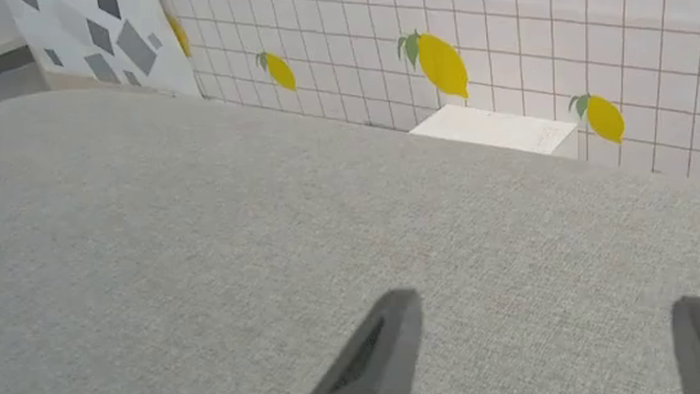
Is the spot at [77, 156] more in the foreground than the spot at [390, 280]? Write 1 for yes and 0 for no.
0
does the camera sit more than 90 inches from the spot at [466, 117]
Write 1 for yes and 0 for no.
0
What's the spatial distance between the spot at [390, 280] and the spot at [337, 314]? Answer in a sentence.
I'd say 1.1 inches.
In this picture, how far from the camera is the spot at [337, 314]? Tell me briefly.
About 10.0 inches from the camera.
Is the spot at [89, 332] nearer the camera than the spot at [589, 49], or is it the reverse? Tell me briefly.
Going with the spot at [89, 332].
From this vantage point, how far off is the spot at [414, 242]? Tell me briefly.
Estimated at 11.3 inches.
